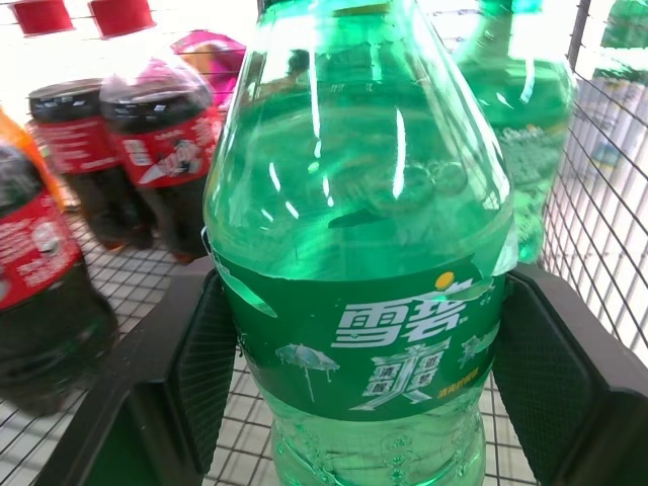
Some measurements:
### Depth-wise, which is further back, the label at (354, 344) or the surface at (100, 212)? Tell me briefly.
Probably the surface at (100, 212).

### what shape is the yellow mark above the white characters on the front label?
a small round dot

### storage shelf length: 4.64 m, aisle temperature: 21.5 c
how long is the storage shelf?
4.64 m

### How far off is the surface at (248, 285) from whoever took this picture? A rough figure will do. Tell me briefly.
Its depth is about 65 mm.

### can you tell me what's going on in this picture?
a gripper with two dark jaws is around a green soda bottle in a wire mesh cage, with dark cola bottles with red labels off to the left and more green bottles behind.

### At what distance from the camera does the surface at (109, 271) appear? A rough figure will do. Tell me briefly.
302 mm from the camera.

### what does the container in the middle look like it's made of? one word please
plastic

